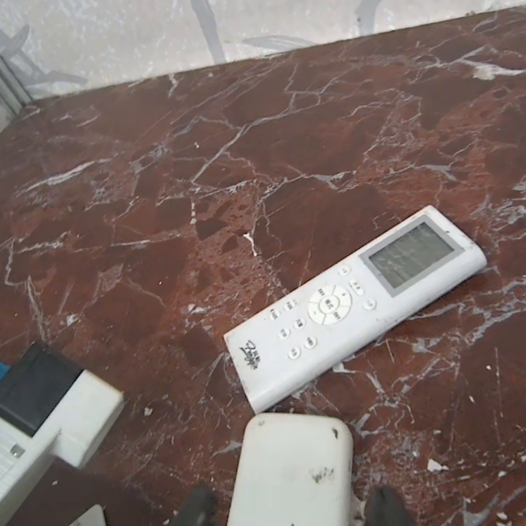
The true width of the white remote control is 2.0 inches.
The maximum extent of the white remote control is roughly 6.0 inches.
